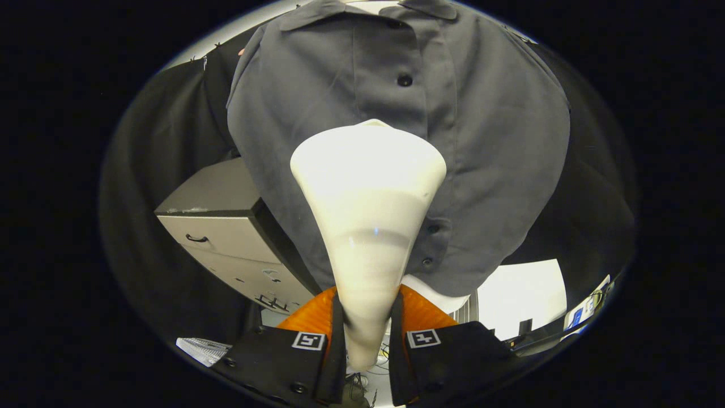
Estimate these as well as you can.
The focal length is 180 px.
Is the white garment steamer near [368, 192] nearer to the point the photo was taken from than the grey button-up shirt near [487, 141]? Write 1 for yes and 0 for no. 1
Determine whether pixel [434, 277] is located at a distance greater than 20 inches from the camera. Write 1 for yes and 0 for no. 0
what depth is pixel [257, 133] at
Report lengths in inches. Roughly is fine. 7 inches.
